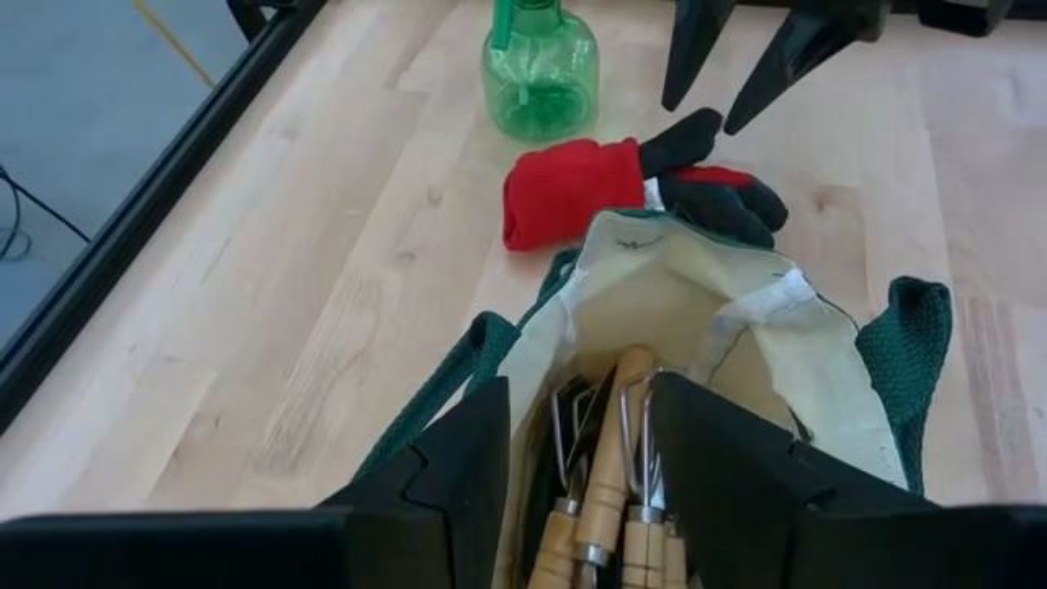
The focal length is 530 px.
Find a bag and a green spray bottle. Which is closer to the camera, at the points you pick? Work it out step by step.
Bag: pixel (740, 329), depth ≈ 17.5 cm
Green spray bottle: pixel (540, 46), depth ≈ 36.2 cm
Depths: 17.5 < 36.2
Answer: bag
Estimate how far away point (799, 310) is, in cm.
16.5
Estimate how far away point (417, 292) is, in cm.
34.4
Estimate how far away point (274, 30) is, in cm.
48.7
